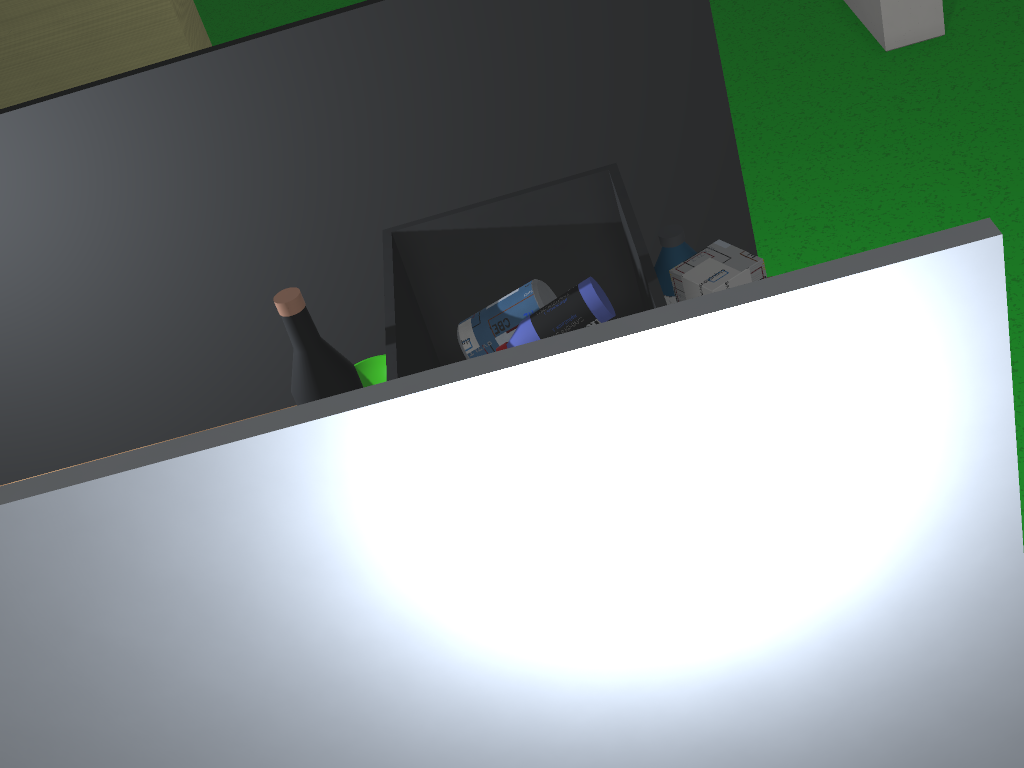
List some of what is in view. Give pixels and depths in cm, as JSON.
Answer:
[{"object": "bottle", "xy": [564, 314], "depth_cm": 143.7}]

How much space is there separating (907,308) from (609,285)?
0.966 metres

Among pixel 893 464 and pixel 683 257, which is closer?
pixel 893 464

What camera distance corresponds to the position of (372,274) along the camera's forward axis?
6.368ft

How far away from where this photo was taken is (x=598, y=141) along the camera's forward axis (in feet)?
6.074

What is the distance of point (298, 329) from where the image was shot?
1.454 meters

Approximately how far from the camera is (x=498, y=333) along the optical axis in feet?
4.985

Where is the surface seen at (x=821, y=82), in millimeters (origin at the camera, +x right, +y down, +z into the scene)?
(808, -787, 3550)

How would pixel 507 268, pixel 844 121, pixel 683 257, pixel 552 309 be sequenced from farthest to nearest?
pixel 844 121 > pixel 507 268 > pixel 683 257 > pixel 552 309

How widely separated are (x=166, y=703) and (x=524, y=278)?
0.912 m

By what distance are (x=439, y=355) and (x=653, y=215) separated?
38.3 centimetres

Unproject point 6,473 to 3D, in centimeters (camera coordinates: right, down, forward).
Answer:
(-77.6, 13.7, 208.8)

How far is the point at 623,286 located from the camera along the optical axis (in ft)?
5.744

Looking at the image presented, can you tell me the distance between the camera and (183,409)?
80.59 inches

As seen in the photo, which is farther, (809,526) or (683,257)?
(683,257)

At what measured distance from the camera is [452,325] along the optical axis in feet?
5.776

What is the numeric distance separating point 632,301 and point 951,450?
3.050ft

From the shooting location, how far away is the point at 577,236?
1703 mm
